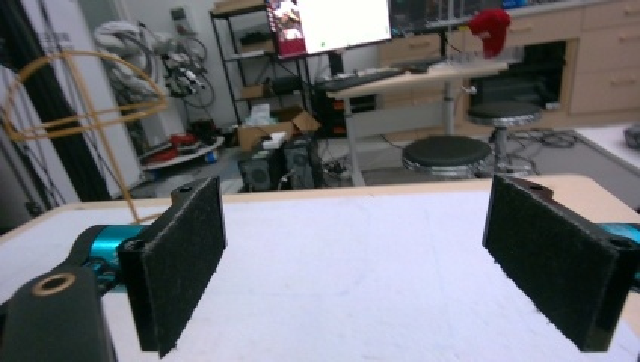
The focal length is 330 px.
| the surface at <491, 334> depth | 0.24 m |
| extra camera distance the surface at <286, 160> compared to the surface at <123, 233> | 1.76 m |
| the surface at <566, 128> z distance from camera | 2.35 m |
| range the surface at <618, 150> to the surface at <316, 124> | 2.04 m |
